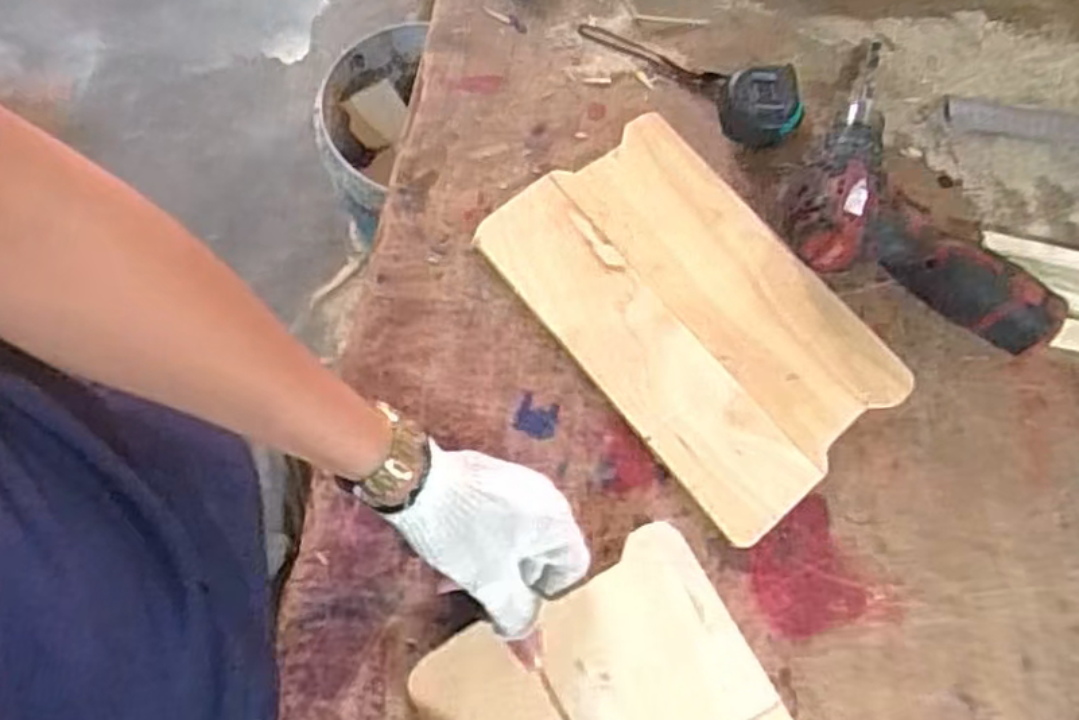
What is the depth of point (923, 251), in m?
0.636
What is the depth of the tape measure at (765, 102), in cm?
71.0
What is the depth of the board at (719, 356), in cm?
64.9
